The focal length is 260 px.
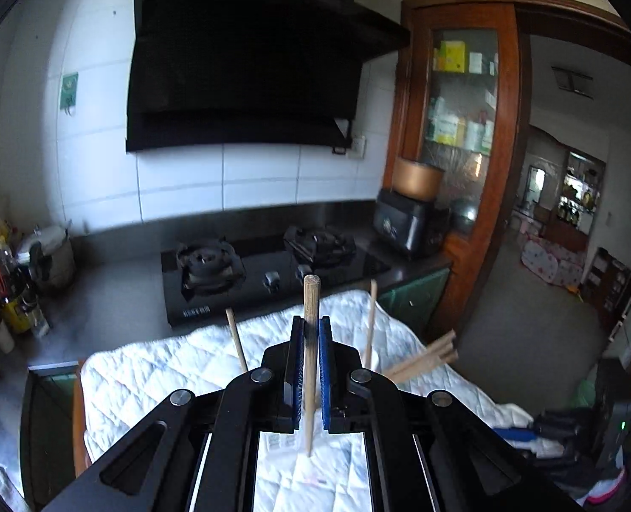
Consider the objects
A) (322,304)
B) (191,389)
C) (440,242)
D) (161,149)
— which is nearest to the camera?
(191,389)

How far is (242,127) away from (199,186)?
27.3 cm

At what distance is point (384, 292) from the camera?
85.1 cm

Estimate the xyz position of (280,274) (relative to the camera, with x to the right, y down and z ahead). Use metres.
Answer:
(-0.112, 0.058, 0.836)

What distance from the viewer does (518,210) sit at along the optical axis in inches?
178.20

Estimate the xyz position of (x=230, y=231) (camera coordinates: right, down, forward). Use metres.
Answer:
(-0.345, -0.101, 1.024)

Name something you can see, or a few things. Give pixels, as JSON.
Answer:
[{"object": "wooden chopstick", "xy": [310, 391]}]

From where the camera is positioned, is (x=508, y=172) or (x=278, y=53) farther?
(x=508, y=172)

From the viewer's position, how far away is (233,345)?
1.675 ft

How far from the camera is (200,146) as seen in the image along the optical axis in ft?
2.738

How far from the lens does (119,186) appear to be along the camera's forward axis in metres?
0.721

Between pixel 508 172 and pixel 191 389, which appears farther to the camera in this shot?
pixel 508 172

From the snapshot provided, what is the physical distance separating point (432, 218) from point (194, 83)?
1.000m

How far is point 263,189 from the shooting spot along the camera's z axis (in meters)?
1.051

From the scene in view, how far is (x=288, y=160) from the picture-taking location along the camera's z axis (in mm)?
1050

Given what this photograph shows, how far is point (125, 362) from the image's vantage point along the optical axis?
403 mm

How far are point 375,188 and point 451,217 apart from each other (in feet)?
1.456

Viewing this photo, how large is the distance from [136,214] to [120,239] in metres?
0.116
